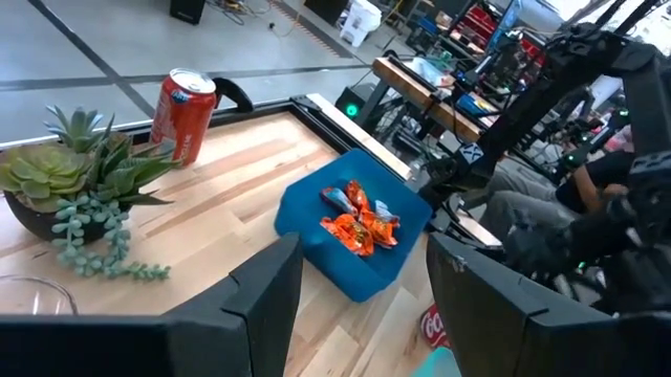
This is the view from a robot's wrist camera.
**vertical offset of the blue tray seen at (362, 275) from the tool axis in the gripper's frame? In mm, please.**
Shift 192 millimetres down.

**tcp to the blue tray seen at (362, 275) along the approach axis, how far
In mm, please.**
The blue tray seen at (362, 275): 272 millimetres.

